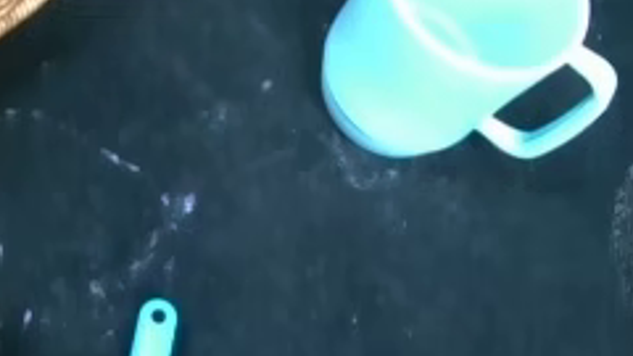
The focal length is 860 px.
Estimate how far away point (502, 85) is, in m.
0.30
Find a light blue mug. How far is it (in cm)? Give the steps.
Pixel: (465, 17)
Opposite edges: (336, 21), (586, 21)
Apparent size = 586 - 336 = 250 px
True size: about 9.3 cm
Distance from the camera = focal length * true size / apparent size = 860 * 9.3 / 250 = 32.0 cm
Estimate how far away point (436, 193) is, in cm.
38.0
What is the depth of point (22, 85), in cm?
35.1
